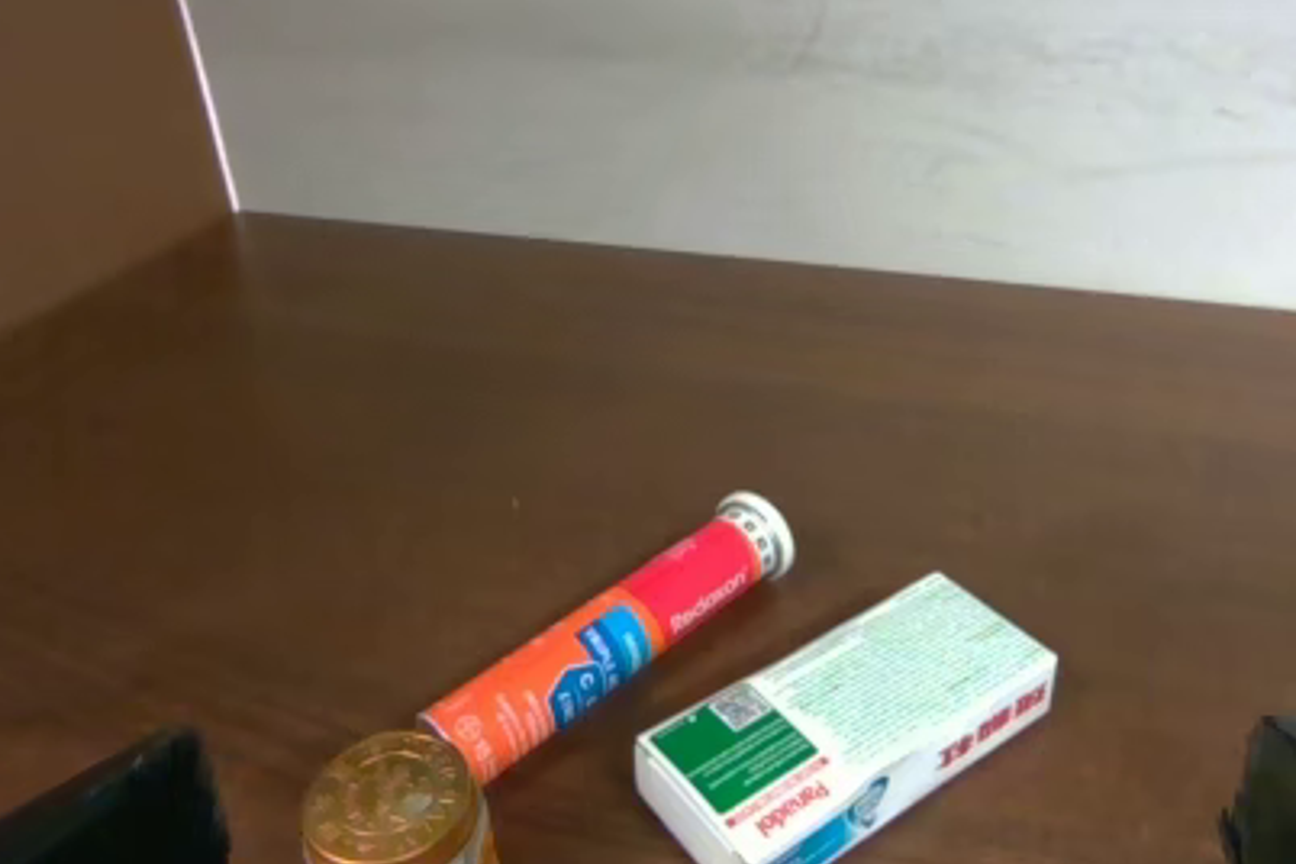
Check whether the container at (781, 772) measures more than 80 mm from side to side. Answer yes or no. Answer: No
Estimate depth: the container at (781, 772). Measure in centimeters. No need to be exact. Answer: It's about 27 cm away.
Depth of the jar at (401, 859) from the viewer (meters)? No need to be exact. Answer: That's 0.23 m.
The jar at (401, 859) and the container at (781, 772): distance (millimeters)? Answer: They're about 97 mm apart.
